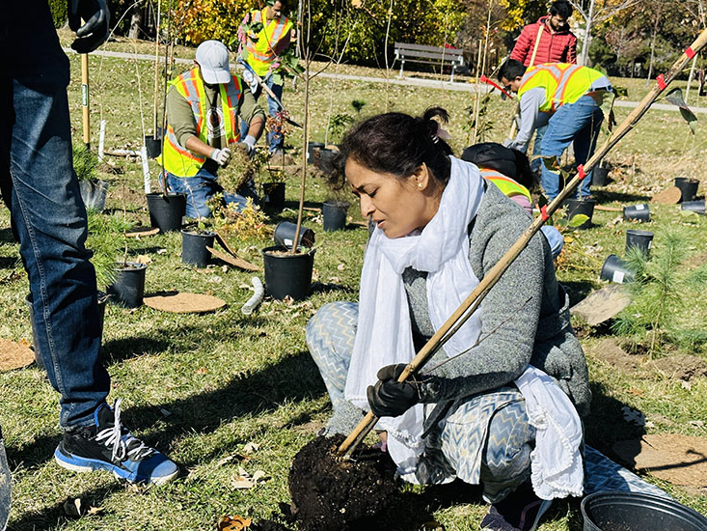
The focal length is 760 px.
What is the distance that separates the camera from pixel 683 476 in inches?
115

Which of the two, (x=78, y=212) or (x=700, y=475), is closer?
(x=78, y=212)

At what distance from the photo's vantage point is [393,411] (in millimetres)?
1961

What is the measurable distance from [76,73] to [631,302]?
12375mm

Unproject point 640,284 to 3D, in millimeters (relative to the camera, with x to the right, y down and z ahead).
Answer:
(1641, 107, 4322)

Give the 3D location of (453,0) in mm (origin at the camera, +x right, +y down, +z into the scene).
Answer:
(2607, -6878, 19762)

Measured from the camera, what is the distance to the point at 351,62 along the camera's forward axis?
75.9 ft

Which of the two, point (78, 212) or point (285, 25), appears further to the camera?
point (285, 25)

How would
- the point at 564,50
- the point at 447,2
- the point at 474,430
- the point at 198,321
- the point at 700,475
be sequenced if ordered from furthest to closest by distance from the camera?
the point at 447,2
the point at 564,50
the point at 198,321
the point at 700,475
the point at 474,430

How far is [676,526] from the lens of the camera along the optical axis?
2.17 m

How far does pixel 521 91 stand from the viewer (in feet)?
23.8

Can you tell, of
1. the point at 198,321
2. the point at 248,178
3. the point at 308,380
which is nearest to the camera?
the point at 308,380

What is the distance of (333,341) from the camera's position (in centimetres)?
272

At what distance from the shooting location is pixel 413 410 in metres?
2.37

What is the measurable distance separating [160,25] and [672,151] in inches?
329

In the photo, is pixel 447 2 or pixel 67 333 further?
pixel 447 2

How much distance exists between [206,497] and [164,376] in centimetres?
104

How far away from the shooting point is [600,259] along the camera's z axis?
20.8ft

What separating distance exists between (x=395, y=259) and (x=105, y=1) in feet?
4.19

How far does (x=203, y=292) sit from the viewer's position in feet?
16.0

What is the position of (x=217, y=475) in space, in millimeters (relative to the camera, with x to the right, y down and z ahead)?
(-485, 748, 2731)

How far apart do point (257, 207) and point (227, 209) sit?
0.78 feet

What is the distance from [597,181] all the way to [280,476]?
333 inches
